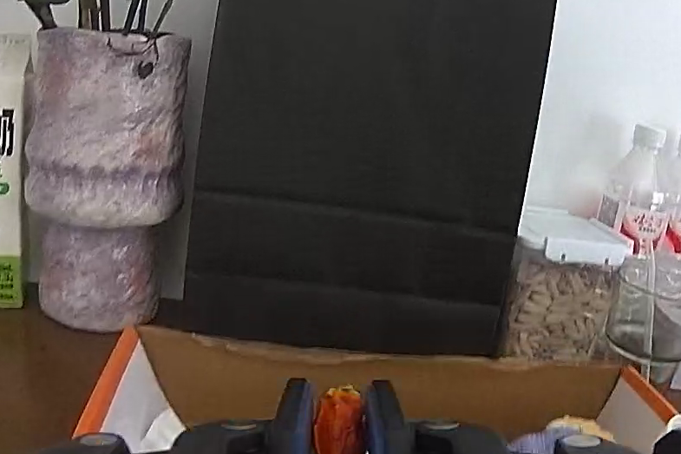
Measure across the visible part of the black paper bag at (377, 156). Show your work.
Actual size ≈ 25.3 cm
Edge pixels: (200, 125), (527, 182)
Size in pixels = √((527 - 200)² + (182 - 125)²) = 332 px
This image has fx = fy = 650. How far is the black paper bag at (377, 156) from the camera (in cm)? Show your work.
Distance = focal length · actual size / size in pixels = 650 · 25.3 / 332 = 49.5 cm
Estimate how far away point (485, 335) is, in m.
0.524
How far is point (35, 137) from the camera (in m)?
0.462
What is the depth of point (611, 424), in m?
0.403
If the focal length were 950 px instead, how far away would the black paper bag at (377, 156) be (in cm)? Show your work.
Distance = focal length · actual size / size in pixels = 950 · 25.3 / 332 = 72.4 cm
